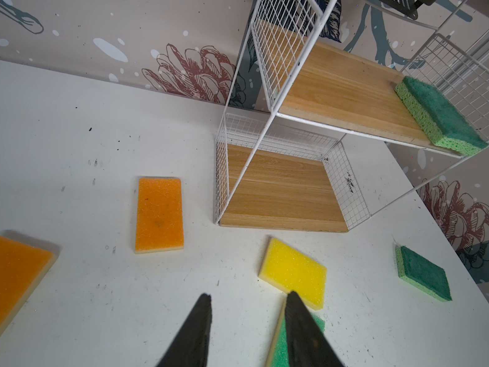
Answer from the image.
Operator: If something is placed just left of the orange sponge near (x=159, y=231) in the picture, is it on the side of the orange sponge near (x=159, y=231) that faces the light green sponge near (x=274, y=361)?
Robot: no
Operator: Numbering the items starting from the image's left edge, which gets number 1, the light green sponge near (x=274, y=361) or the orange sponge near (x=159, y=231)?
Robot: the orange sponge
